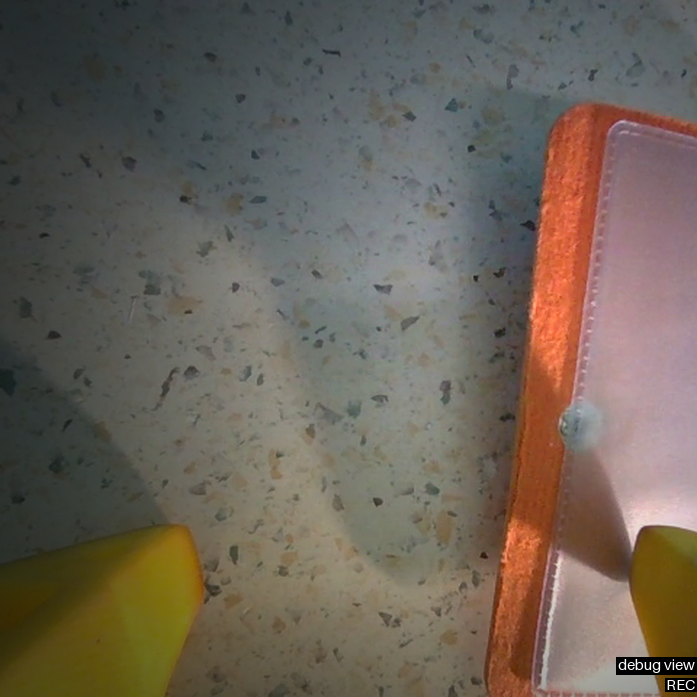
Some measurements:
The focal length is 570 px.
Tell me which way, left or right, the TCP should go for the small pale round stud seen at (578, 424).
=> right
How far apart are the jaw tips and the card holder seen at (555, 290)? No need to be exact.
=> 2 inches
